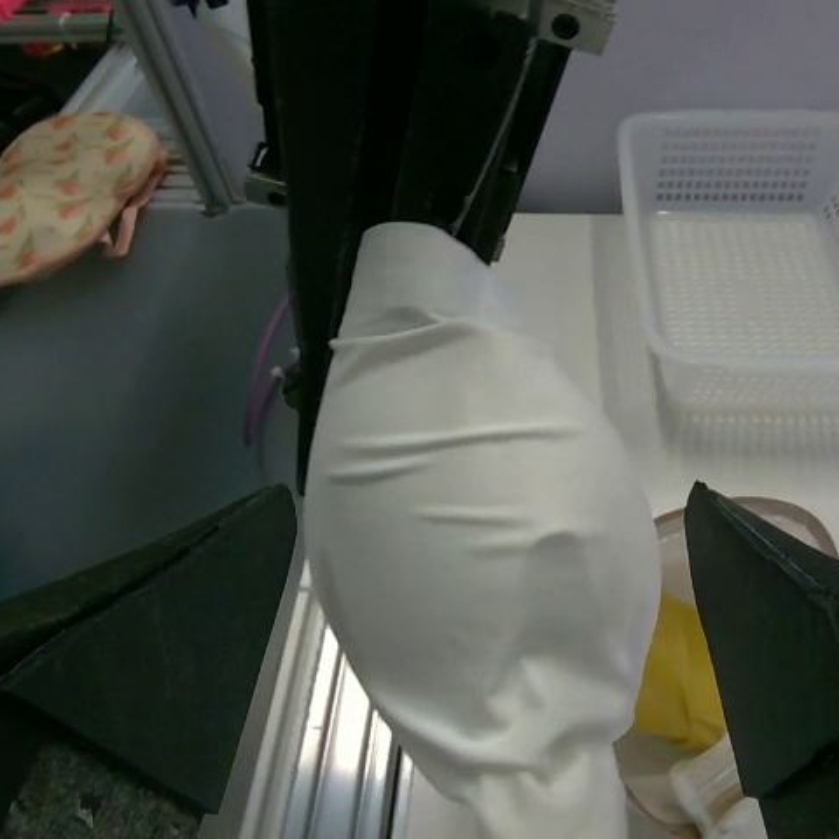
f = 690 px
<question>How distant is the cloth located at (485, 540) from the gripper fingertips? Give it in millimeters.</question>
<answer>13 millimeters</answer>
